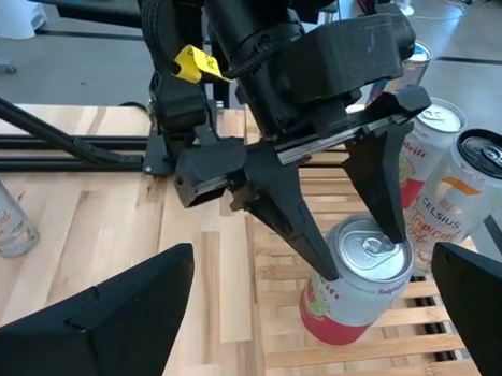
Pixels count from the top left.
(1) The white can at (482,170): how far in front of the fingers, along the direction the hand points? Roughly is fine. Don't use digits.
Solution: fifteen centimetres
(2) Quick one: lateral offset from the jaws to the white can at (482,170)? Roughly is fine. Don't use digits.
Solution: right: thirteen centimetres
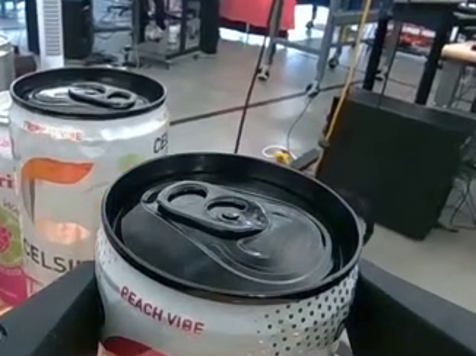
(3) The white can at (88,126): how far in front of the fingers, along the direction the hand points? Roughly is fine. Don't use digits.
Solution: five centimetres
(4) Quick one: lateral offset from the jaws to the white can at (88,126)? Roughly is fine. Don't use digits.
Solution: left: four centimetres
